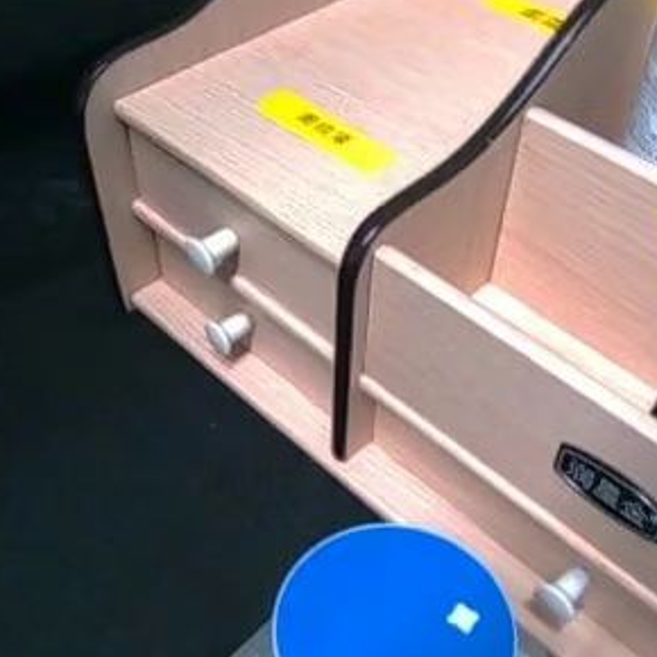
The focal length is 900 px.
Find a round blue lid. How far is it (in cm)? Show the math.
Pixel: (395, 637)
Endpoints: (272, 635), (515, 635)
Apparent span = 515 − 272 = 243 px
Real span ≈ 5.3 cm
Depth = focal length × real span / apparent span = 900 × 5.3 / 243 = 19.6 cm
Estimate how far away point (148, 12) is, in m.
0.487
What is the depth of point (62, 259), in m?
0.355
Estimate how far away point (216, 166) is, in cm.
25.5
